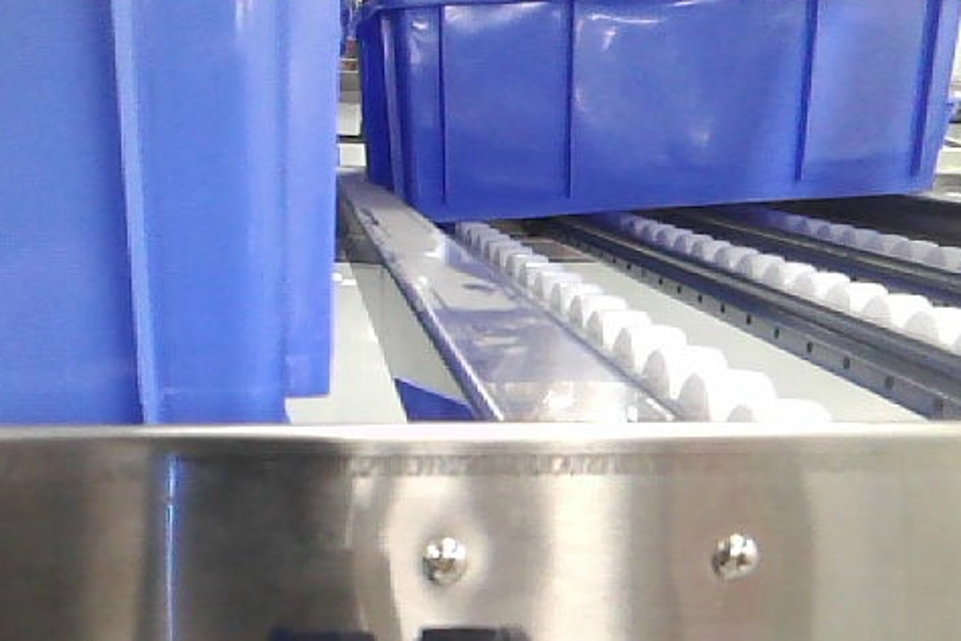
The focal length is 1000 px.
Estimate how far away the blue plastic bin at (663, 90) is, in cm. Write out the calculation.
True size: about 45.2 cm
Opposite edges: (364, 105), (948, 77)
Size in pixels = sqrt((948 - 364)^2 + (105 - 77)^2) = 585 px
Distance from the camera = focal length * true size / size in pixels = 1000 * 45.2 / 585 = 77.3 cm
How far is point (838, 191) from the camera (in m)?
0.82
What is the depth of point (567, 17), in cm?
73.9
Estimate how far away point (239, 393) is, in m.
0.23
